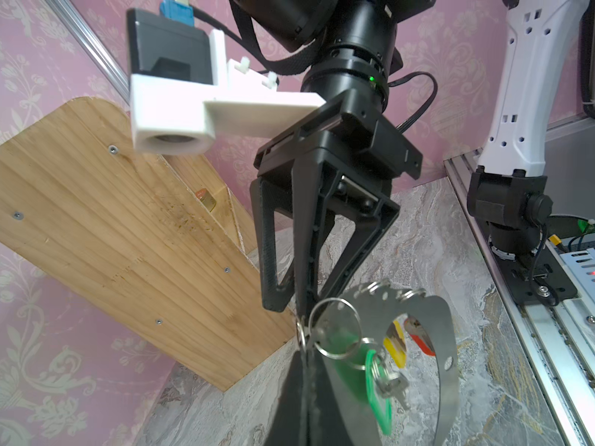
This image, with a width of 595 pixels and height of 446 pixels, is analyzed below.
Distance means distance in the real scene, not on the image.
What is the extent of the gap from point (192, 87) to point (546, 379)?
440 millimetres

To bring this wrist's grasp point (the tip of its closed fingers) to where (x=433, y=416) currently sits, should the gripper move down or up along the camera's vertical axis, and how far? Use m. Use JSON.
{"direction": "down", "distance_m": 0.180}

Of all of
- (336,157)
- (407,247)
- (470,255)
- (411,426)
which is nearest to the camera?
(336,157)

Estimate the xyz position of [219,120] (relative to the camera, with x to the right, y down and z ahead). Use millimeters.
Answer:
(-40, -50, 132)

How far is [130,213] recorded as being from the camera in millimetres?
340

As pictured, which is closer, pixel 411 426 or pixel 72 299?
pixel 411 426

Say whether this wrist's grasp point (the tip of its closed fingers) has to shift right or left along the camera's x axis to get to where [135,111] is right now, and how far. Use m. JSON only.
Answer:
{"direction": "left", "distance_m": 0.069}

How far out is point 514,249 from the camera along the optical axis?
0.363 meters

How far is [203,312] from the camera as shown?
42.8cm

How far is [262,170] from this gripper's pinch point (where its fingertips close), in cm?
11.0

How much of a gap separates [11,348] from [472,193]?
2.596 ft

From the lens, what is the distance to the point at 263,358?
0.510m

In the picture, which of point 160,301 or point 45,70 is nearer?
point 160,301

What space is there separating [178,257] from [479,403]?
436mm

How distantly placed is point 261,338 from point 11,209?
1.276 feet

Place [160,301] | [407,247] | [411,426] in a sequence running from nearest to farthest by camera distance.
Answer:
[411,426] < [160,301] < [407,247]

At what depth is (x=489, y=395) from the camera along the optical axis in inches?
11.74

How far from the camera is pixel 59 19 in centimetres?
62.4

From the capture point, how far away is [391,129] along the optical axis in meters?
0.125

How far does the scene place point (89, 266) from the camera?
0.348 m

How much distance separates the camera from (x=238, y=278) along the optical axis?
1.397ft

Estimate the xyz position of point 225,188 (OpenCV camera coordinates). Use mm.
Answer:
(-202, -92, 719)

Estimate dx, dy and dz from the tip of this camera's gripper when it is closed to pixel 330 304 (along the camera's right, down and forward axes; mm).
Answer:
(12, -13, 24)

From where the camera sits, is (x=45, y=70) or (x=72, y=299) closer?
(x=72, y=299)

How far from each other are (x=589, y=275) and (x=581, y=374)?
5.20 inches

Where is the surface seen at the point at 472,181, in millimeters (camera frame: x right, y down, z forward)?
(259, -57, 356)

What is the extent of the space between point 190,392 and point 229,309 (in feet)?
0.843
